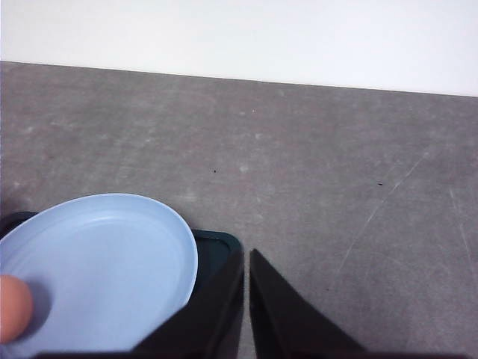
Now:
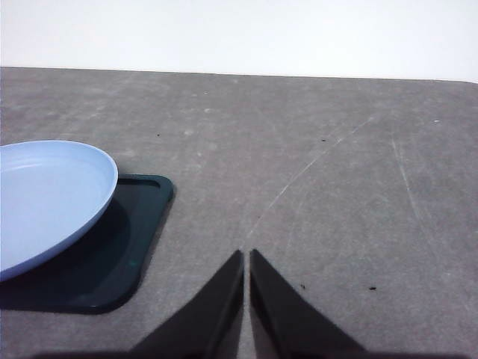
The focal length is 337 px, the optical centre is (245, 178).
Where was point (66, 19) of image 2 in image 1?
[109, 20]
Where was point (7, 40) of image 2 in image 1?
[46, 37]
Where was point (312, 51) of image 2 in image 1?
[363, 63]
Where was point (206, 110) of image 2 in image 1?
[257, 136]
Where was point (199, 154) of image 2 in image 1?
[259, 200]
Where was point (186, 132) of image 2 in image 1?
[241, 168]
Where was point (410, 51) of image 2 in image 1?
[467, 69]
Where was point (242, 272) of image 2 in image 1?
on the gripper
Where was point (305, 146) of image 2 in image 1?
[362, 191]
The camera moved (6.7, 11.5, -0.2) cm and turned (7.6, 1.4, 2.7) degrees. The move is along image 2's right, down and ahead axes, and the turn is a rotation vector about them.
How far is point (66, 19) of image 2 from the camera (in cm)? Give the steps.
Same point in image 1: (109, 20)
Lens distortion: small
Corrected for the turn = (109, 20) rotated by (-7.6, -1.4, -2.7) degrees = (100, 77)
Disparity in y = 77 − 19 = 58 px
Pixels from centre = 77 − 178 = -101 px
Depth = (focal length × move down − pixels from centre × move ahead) ÷ disparity = (337 × 11.5 − (-101) × (-0.2)) ÷ 58 = (3875.5 − 20.2) ÷ 58 = 3855.3 ÷ 58 = 66.5 cm
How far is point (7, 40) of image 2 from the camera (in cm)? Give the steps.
Same point in image 1: (46, 37)
Lens distortion: small
Corrected for the turn = (46, 37) rotated by (-7.6, -1.4, -2.7) degrees = (38, 95)
Disparity in y = 95 − 40 = 55 px
Pixels from centre = 95 − 178 = -83 px
Depth = (focal length × move down − pixels from centre × move ahead) ÷ disparity = (337 × 11.5 − (-83) × (-0.2)) ÷ 55 = (3875.5 − 16.6) ÷ 55 = 3858.9 ÷ 55 = 70.2 cm
